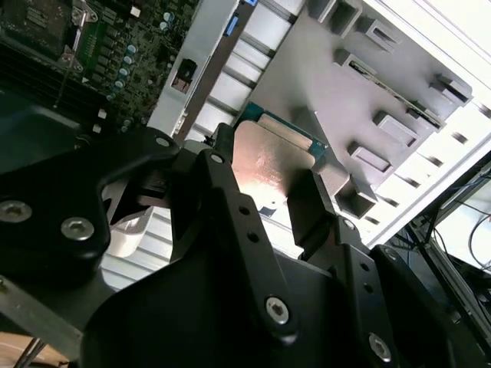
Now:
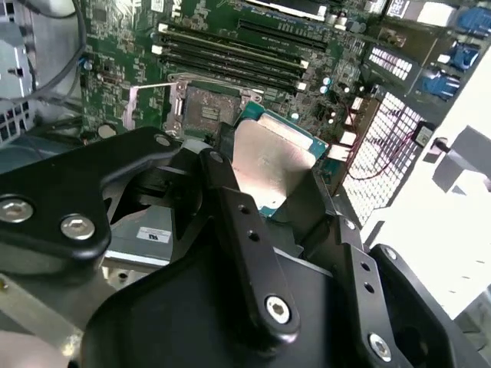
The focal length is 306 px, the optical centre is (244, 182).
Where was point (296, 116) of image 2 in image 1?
[132, 48]
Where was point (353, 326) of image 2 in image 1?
on the gripper
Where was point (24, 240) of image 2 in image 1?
on the gripper
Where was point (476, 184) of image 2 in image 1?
hidden
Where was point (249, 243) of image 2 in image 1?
on the gripper
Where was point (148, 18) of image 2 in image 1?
out of view
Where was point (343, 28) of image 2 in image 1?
out of view
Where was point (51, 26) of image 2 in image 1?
out of view
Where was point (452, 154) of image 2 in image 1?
hidden
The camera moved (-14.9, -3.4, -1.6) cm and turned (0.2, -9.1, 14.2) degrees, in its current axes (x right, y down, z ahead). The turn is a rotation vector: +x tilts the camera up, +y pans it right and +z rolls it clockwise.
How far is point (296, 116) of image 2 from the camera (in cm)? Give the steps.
Match in image 1: (132, 48)
Lens distortion: small
Corrected for the turn = (132, 48) rotated by (-0.2, 9.1, -14.2) degrees = (157, 80)
Shift in x = 157 − 296 = -139 px
Pixels from centre = 157 − 244 = -87 px
Depth = (focal length × move right − pixels from centre × move ahead) / shift = (306 × (-14.9) − (-87) × (-1.6)) / (-139) = (-4559.4 − 139.2) / (-139) = -4698.6 / (-139) = 33.8 cm
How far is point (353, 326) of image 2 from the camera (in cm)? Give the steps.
Match in image 1: it moves with the camera, so can't triangulate
Depth ≈ 6.9 cm
